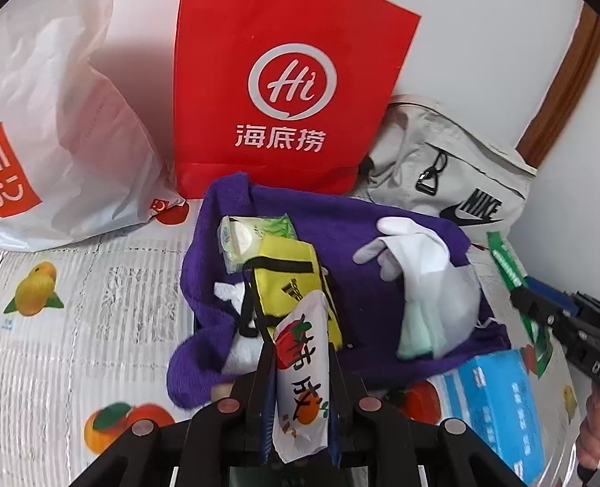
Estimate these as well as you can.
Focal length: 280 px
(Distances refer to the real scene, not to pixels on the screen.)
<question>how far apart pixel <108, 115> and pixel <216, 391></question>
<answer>Straight line: 0.237m.</answer>
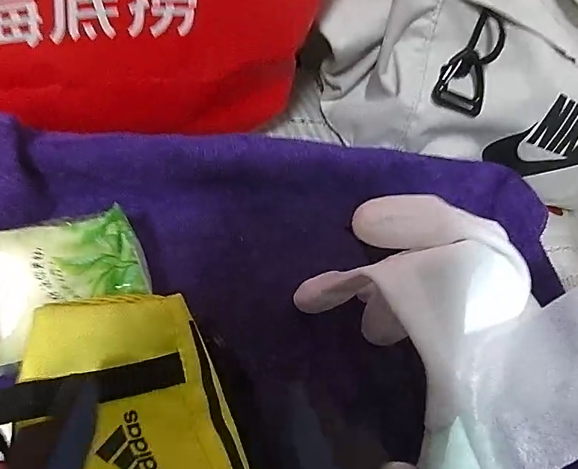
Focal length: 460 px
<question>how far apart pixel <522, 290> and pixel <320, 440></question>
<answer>Straight line: 0.130m.</answer>
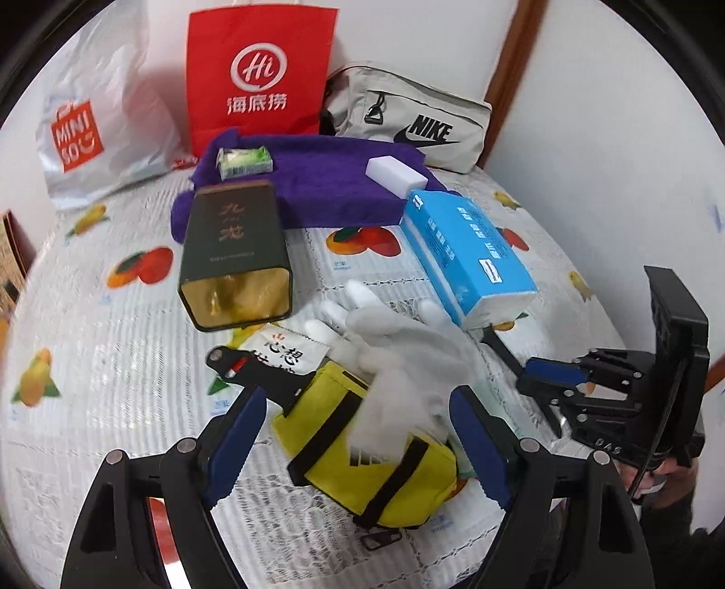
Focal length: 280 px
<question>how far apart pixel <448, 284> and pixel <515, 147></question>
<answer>Straight line: 0.635m.</answer>
